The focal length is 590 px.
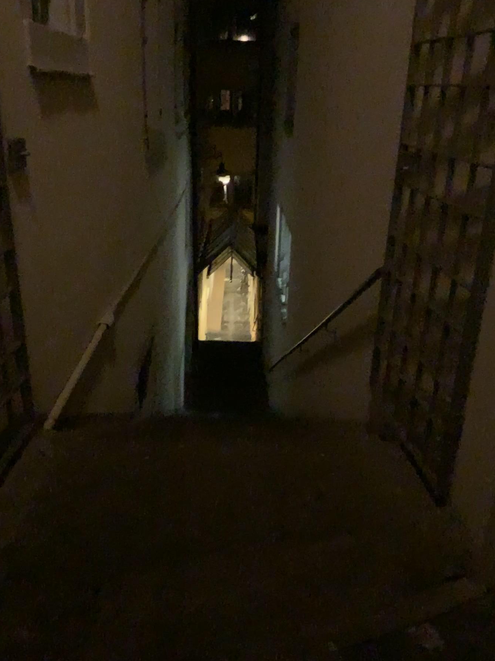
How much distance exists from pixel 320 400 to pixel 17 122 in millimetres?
2952

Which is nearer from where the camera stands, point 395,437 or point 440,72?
point 440,72

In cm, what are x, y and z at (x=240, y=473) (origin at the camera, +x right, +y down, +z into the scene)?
(-3, 53, 223)

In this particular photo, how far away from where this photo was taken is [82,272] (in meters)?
3.32

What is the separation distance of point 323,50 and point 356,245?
171 centimetres

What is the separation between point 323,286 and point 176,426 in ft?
7.56

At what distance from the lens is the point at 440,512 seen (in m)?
2.06

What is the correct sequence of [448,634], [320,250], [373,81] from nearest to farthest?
[448,634]
[373,81]
[320,250]

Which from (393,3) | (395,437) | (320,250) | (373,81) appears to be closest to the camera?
(395,437)

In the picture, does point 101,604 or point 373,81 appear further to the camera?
point 373,81

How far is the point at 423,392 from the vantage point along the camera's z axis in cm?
235

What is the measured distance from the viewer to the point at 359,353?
4103 mm

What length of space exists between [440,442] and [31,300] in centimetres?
177

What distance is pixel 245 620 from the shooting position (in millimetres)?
1629

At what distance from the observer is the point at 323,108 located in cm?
455

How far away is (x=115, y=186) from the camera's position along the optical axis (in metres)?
4.01

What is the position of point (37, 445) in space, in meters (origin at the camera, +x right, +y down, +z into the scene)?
(-0.83, 0.45, 2.33)

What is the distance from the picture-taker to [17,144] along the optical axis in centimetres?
213

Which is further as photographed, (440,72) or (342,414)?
(342,414)

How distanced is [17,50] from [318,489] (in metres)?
1.90

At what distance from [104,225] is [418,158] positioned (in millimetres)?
2096

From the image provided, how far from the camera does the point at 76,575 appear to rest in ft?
5.74

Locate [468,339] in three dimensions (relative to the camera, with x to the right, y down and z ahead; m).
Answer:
(0.72, 0.03, 1.92)
